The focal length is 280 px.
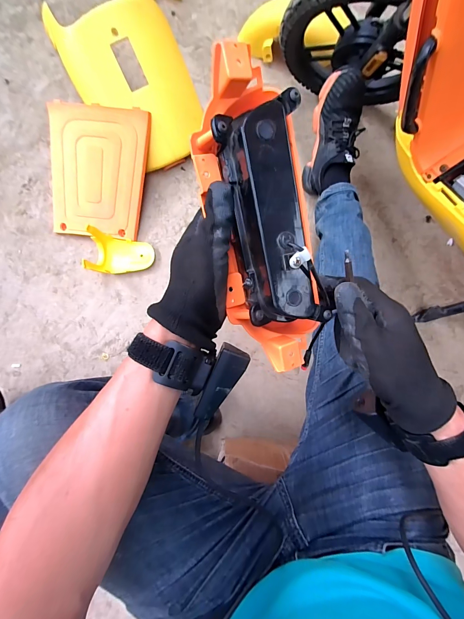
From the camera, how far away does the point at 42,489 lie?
19.4cm

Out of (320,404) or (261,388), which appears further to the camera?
(261,388)

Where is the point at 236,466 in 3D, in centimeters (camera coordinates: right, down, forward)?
(0.8, 28.5, 50.8)

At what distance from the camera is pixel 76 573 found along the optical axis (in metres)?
0.184

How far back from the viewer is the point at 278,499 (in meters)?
0.353

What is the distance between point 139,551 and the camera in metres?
0.263

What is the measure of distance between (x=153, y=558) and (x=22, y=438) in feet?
0.553

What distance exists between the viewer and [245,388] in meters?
0.701

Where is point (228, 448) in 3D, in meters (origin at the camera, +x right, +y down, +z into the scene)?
(-0.006, 0.263, 0.528)

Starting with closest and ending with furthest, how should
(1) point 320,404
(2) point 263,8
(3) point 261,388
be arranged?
(1) point 320,404, (3) point 261,388, (2) point 263,8

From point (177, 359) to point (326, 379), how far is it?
32.6 cm

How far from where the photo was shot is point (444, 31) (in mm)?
370

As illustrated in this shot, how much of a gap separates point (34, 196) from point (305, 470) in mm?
959

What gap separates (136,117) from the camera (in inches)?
28.40

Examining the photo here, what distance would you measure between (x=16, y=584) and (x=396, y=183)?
0.987 metres

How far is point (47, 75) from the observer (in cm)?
88.3

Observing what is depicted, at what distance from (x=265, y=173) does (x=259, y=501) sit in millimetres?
374

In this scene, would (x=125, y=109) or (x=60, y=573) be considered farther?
(x=125, y=109)

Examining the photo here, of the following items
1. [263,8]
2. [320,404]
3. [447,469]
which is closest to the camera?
[447,469]

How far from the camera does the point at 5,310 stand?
0.756 meters

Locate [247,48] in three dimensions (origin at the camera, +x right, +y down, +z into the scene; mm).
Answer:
(12, -203, 218)

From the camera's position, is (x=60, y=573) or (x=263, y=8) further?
(x=263, y=8)

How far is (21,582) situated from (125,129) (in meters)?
0.851
